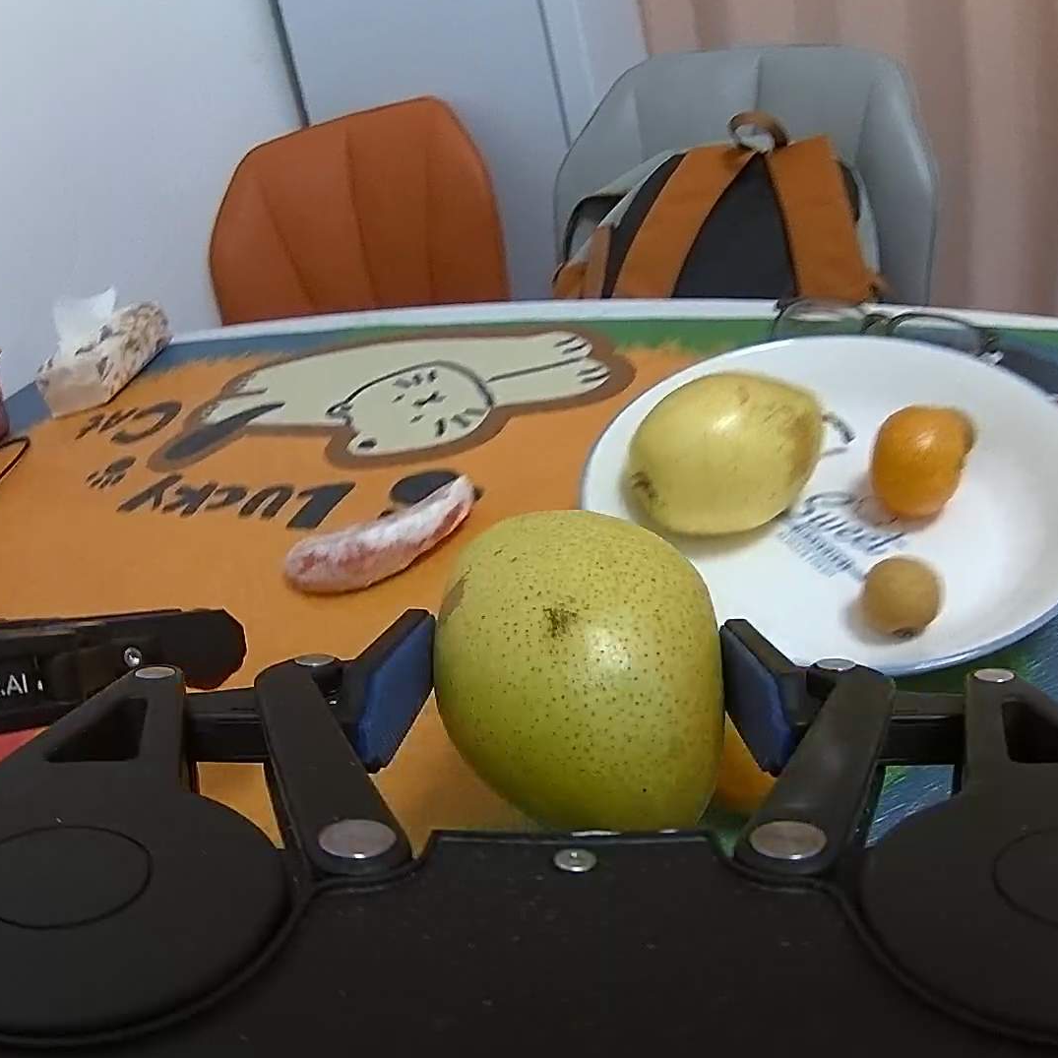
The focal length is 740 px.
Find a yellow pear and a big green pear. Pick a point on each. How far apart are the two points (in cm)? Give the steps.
Yellow pear: pixel (725, 450), depth ≈ 25.7 cm
Big green pear: pixel (577, 668), depth ≈ 11.2 cm
Gap in the image plane ≈ 6.3 cm
Depth gap = 25.7 − 11.2 = 14.5 cm
Distance = √(gap in the image plane² + depth gap²) = √(6.3² + 14.5²) = 15.8 cm
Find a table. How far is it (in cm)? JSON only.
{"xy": [60, 511], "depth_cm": 43.4}
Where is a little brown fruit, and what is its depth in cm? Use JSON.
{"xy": [902, 596], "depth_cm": 21.8}
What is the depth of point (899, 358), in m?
0.323
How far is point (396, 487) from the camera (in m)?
0.378
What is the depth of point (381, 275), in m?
1.132
